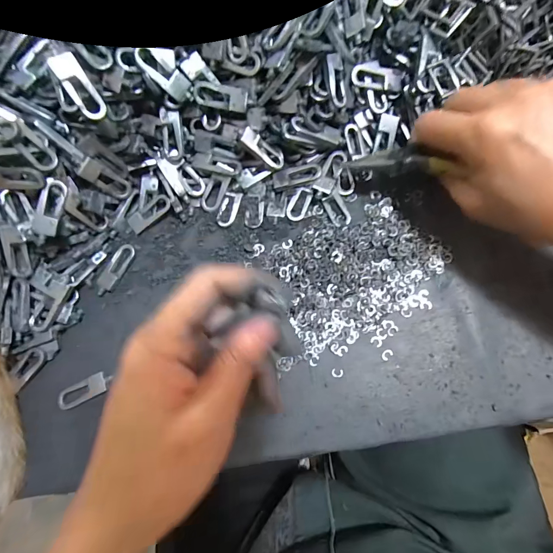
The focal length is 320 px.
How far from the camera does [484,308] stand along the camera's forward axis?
230 mm

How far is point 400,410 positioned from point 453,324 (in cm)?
7.1

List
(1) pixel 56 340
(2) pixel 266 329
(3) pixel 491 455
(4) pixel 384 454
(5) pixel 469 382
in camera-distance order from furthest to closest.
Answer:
(4) pixel 384 454 > (3) pixel 491 455 > (1) pixel 56 340 > (5) pixel 469 382 > (2) pixel 266 329

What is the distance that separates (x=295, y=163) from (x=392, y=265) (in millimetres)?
111

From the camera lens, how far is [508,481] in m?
0.30

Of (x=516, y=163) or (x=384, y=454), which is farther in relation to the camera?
(x=384, y=454)

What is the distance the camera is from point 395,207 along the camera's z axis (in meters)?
0.25

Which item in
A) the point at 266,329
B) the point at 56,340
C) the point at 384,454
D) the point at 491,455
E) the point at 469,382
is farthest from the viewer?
the point at 384,454

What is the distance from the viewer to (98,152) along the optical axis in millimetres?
238

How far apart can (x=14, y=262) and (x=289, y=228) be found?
20.7 centimetres

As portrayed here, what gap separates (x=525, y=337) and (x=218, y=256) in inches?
8.92

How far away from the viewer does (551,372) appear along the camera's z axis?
21.7 cm

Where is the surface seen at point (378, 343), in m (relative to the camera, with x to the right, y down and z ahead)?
(0.073, 0.048, 0.232)

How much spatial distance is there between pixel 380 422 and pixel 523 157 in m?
0.18

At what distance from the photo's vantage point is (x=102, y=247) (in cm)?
26.0

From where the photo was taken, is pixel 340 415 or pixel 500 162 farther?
pixel 340 415

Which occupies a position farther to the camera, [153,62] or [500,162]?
[153,62]

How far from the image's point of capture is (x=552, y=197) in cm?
16.3

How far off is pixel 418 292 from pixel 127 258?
22.5 cm

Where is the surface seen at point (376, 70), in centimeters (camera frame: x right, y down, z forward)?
(7.4, -15.3, 24.1)

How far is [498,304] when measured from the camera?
0.756 feet

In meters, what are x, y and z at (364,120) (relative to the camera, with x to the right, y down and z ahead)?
(0.070, -0.125, 0.260)

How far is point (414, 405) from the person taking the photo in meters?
0.22
